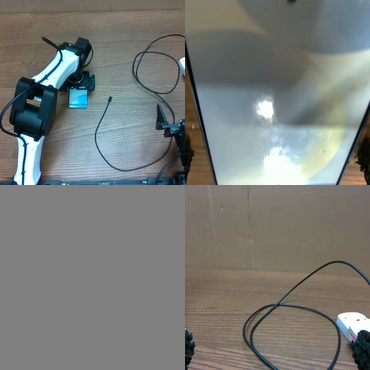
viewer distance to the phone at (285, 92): 77 mm
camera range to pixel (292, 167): 103 mm
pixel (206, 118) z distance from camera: 84 mm
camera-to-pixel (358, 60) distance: 70 mm
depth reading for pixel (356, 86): 77 mm
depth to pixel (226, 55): 68 mm
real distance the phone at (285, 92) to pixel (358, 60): 34 mm
